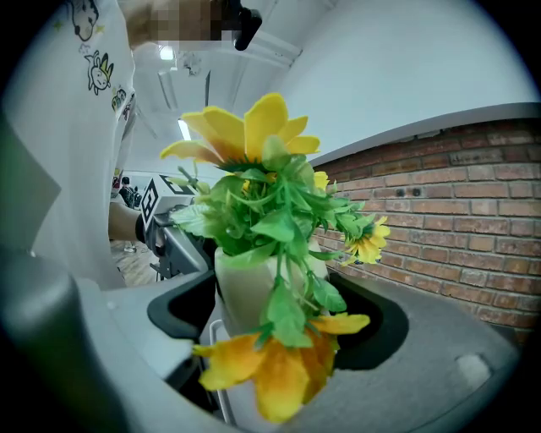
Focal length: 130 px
[request] Pick the farther one: the spot at (172,282) or the spot at (367,155).
[reply] The spot at (367,155)
[request] Estimate how far from the lens the spot at (277,155) is. Give it in centimeters. Round it.
[reply] 9 centimetres
[request] What depth would a depth sensor at the camera report for the spot at (251,150)? Give it in centimeters. Round it.
[reply] 9 centimetres
[request] what is distance of the spot at (333,294) to the camera
Give it in centimeters. Round it.
[reply] 8 centimetres
[request] how much further is the spot at (350,123) than the spot at (221,156) from the cam
Give it in centimeters. Round it.
[reply] 39 centimetres
[request] Distance from the spot at (367,155) to the spot at (333,294)? Give it in centimeters. Round it.
[reply] 72 centimetres
[request] How far apart, point to point, are the spot at (277,155) and the spot at (172,282)? Give it in centimeters. Round it.
[reply] 12 centimetres
